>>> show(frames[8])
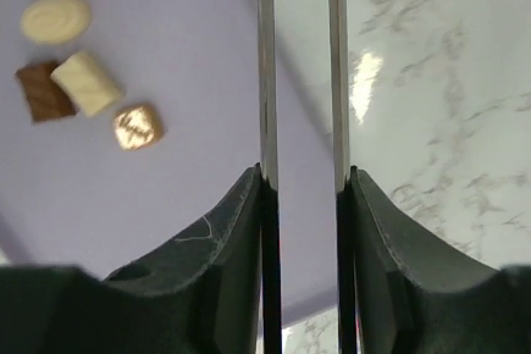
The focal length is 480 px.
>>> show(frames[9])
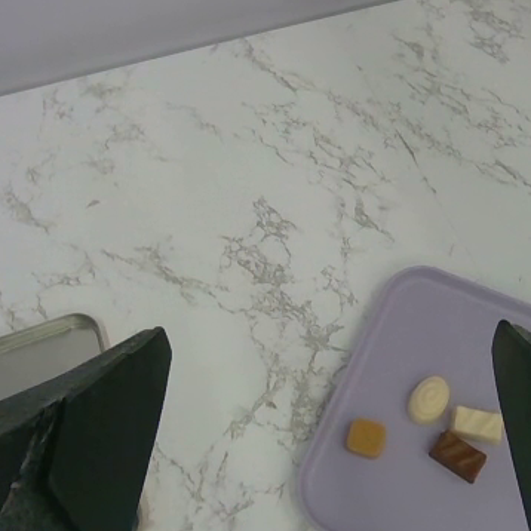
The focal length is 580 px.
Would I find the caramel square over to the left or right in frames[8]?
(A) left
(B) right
(A) left
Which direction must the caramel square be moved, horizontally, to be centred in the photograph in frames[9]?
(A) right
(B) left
(B) left
